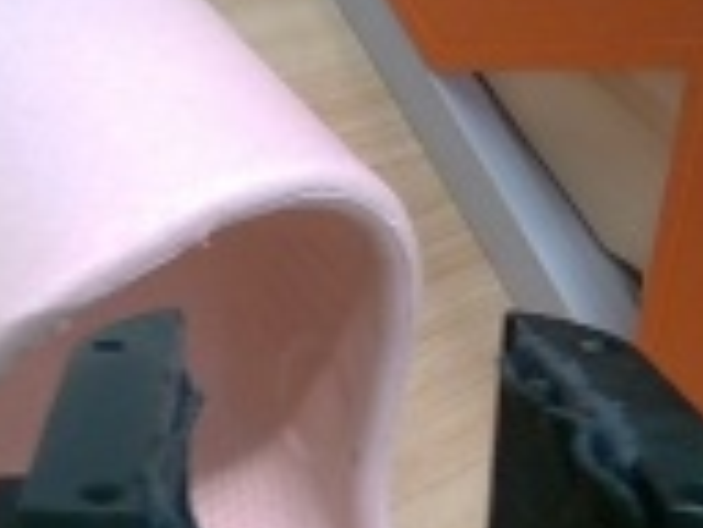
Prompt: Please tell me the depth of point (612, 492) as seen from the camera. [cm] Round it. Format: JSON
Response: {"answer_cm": 8}

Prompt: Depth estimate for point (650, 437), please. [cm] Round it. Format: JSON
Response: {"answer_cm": 9}

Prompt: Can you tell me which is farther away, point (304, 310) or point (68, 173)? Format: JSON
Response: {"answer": "point (304, 310)"}

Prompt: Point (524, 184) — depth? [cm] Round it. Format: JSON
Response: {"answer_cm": 23}

